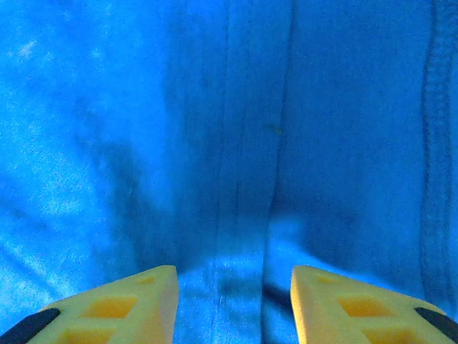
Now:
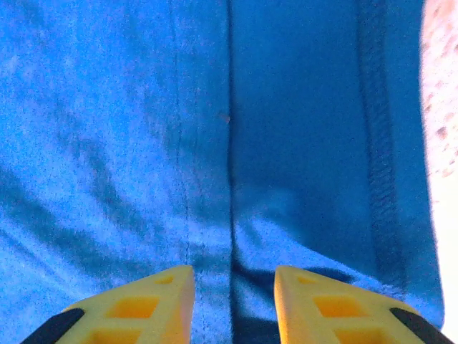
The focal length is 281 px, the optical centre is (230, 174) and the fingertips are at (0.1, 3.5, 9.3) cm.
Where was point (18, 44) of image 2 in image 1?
[37, 27]
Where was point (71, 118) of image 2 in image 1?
[93, 118]
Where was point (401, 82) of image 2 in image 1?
out of view
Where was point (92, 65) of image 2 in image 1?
[126, 59]
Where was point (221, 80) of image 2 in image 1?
[276, 89]
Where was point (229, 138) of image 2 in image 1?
[278, 153]
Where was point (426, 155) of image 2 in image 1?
out of view
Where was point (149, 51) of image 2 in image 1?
[196, 50]
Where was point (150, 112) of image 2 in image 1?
[190, 116]
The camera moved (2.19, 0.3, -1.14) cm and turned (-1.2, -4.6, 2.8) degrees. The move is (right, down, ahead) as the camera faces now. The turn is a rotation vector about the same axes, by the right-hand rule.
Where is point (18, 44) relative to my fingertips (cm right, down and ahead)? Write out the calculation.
In image 1: (37, 27)
Lens distortion: small
Without the rotation = (37, 27) rotated by (1.2, 4.6, -2.8) degrees = (60, 36)
Disparity in x = 60 − 18 = 42 px
Pixels from centre = 60 − 230 = -170 px
Depth = (focal length × move right − pixels from centre × move ahead) ÷ disparity = (281 × 2.19 − (-170) × (-1.14)) ÷ 42 = (615.39 − 193.8) ÷ 42 = 421.59 ÷ 42 = 10.0 cm
Right of the camera = (x − centre x) × depth ÷ focal length = (18 − 230) × 10.0 ÷ 281 = -7.5 cm
Down from the camera = (y − centre y) × depth ÷ focal length = (44 − 174) × 10.0 ÷ 281 = -4.6 cm
From the fingertips = (right, down, depth) − fingertips = (-7.5, -4.6, 10.0) − (0.1, 3.5, 9.3) = (-7.6, -8.1, 0.7) cm
Between the fingers? no
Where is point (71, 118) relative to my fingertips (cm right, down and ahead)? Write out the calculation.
In image 1: (93, 118)
Lens distortion: small
Without the rotation = (93, 118) rotated by (1.2, 4.6, -2.8) degrees = (117, 120)
Disparity in x = 117 − 71 = 46 px
Pixels from centre = 117 − 230 = -113 px
Depth = (focal length × move right − pixels from centre × move ahead) ÷ disparity = (281 × 2.19 − (-113) × (-1.14)) ÷ 46 = (615.39 − 128.82) ÷ 46 = 486.57 ÷ 46 = 10.6 cm
Right of the camera = (x − centre x) × depth ÷ focal length = (71 − 230) × 10.6 ÷ 281 = -6.0 cm
Down from the camera = (y − centre y) × depth ÷ focal length = (118 − 174) × 10.6 ÷ 281 = -2.1 cm
From the fingertips = (right, down, depth) − fingertips = (-6.0, -2.1, 10.6) − (0.1, 3.5, 9.3) = (-6.1, -5.6, 1.3) cm
Between the fingers? no
